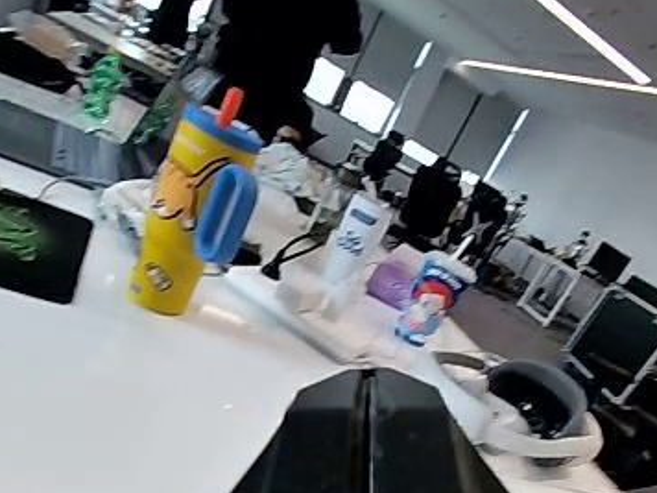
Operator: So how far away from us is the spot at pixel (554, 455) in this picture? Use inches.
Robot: About 24.9 inches from the camera.
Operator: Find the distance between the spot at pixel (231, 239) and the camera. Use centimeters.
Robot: The depth is 58.6 centimeters.
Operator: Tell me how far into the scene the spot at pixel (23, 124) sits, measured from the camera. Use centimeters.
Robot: That's 103.7 centimeters.
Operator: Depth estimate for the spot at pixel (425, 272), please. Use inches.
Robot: Close to 37.1 inches.
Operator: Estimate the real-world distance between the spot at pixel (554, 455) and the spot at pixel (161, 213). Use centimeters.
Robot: roughly 53.1 centimeters
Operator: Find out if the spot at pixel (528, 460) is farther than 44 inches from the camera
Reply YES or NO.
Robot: NO
